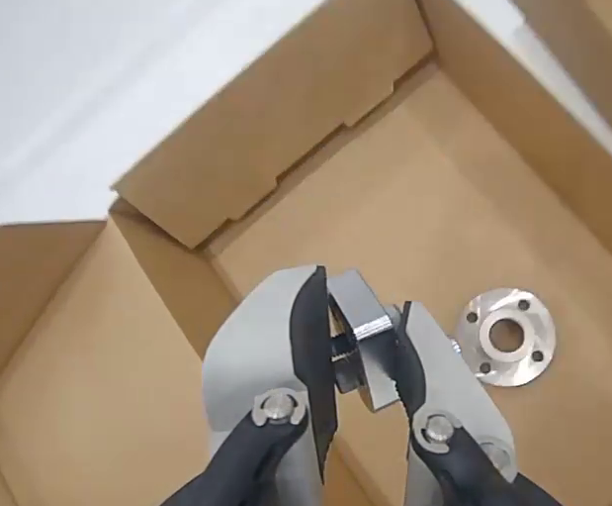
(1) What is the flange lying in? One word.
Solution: Box
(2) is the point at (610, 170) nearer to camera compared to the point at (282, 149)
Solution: Yes
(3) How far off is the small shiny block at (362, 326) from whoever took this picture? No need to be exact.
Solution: About 12 cm
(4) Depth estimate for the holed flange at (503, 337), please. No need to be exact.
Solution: About 26 cm
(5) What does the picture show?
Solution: A two-fingered gripper holds a shiny metal part over an open cardboard box, with a round metal flange lying inside to the right.
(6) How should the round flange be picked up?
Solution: Grip it firmly by opposite sides of its outer rim or raised hub, as the smooth metal could slip.
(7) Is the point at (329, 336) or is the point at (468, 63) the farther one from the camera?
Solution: The point at (468, 63)
